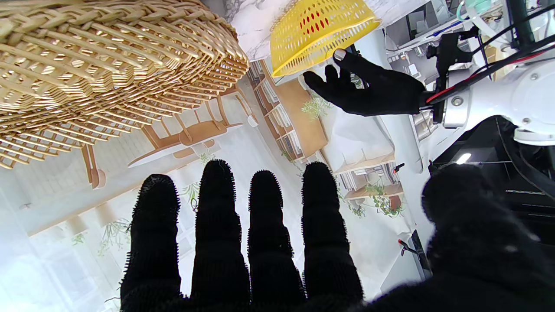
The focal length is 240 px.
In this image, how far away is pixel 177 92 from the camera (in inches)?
14.29

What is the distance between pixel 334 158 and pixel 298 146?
20.7 centimetres

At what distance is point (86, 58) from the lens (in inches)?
5.79

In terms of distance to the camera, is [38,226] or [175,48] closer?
[175,48]

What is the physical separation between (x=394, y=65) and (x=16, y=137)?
2479mm

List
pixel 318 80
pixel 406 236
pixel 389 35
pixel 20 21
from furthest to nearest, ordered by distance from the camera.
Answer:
1. pixel 389 35
2. pixel 406 236
3. pixel 318 80
4. pixel 20 21

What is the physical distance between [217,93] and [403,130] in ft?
7.178

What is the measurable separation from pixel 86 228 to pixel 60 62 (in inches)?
21.11

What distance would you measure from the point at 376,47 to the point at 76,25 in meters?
2.205

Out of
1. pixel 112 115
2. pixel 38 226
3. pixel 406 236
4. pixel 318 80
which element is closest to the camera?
pixel 112 115

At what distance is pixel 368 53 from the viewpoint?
5.885 ft

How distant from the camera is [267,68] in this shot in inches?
41.58

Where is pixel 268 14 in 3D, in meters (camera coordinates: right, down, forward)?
(-0.004, -0.206, 0.337)

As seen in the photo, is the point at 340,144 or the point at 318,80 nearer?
the point at 318,80

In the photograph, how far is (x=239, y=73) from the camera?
0.304 m

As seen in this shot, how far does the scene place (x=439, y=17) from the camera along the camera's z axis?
6.939 ft

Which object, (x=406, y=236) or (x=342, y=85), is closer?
(x=342, y=85)

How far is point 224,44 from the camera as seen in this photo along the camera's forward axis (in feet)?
0.699

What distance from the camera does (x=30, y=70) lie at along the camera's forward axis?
0.136 m

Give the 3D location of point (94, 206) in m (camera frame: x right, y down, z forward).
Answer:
(-0.417, 0.113, 0.556)

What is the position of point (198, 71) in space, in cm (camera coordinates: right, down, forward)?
(-10.3, -12.4, 33.7)

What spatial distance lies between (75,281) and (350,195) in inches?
41.21

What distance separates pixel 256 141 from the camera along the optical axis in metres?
0.920
